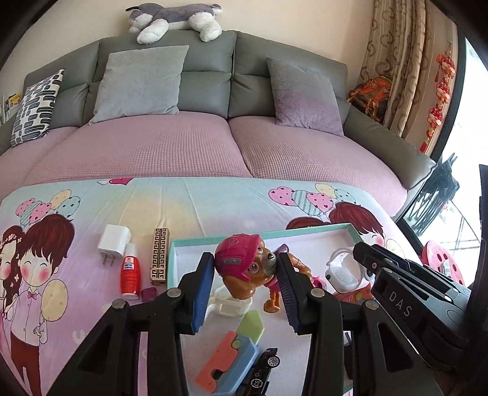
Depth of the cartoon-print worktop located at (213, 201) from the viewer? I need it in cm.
~32.3 cm
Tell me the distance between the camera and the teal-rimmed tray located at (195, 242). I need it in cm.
~22.4 cm
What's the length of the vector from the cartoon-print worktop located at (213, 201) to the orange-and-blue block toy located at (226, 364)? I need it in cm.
~25.1 cm
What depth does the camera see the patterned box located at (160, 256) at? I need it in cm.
~21.2 cm
